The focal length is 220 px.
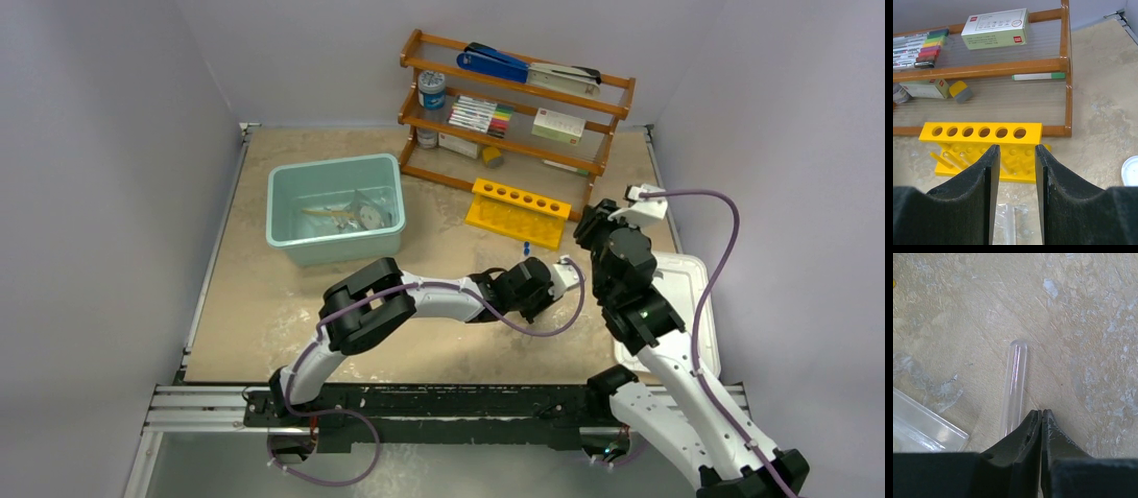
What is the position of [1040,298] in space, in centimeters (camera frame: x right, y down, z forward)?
(1.9, -5.6, 15.9)

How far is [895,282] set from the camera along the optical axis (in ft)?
0.582

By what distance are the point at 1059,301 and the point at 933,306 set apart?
0.092m

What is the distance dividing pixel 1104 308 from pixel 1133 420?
0.082m

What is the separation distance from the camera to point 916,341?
171mm

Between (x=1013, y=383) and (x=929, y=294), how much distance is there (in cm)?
9.0

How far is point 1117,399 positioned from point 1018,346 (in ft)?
0.261

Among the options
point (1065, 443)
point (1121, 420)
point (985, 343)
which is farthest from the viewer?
point (985, 343)

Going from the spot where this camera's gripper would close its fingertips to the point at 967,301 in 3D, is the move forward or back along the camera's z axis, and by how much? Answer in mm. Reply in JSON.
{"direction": "forward", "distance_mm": 21}

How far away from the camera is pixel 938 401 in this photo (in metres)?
0.165

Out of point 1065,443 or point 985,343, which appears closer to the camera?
point 1065,443

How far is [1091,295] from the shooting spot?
6.05 inches

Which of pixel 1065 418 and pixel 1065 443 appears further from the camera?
pixel 1065 418

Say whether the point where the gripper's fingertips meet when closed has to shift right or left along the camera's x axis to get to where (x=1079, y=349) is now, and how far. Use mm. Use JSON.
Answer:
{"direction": "right", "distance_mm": 27}

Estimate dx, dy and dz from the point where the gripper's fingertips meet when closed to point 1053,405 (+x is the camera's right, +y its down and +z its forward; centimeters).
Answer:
(0.8, -0.4, 0.4)

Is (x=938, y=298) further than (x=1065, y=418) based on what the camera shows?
Yes

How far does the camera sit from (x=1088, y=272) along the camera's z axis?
0.155 m

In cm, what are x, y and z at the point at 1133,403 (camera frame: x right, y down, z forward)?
(8.2, 2.0, 14.2)

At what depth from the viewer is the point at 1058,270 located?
0.159m

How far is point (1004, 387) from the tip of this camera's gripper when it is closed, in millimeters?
32

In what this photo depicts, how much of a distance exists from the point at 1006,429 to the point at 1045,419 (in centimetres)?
4.4

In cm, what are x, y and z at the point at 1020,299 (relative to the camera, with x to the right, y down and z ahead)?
(0.4, -5.5, 16.2)

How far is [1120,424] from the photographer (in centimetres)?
14.3

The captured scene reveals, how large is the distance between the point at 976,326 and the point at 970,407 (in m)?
0.058

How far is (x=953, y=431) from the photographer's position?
16.0cm

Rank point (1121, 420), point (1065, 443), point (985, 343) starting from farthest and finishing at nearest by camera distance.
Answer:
point (985, 343), point (1121, 420), point (1065, 443)

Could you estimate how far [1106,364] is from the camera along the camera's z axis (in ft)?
0.485
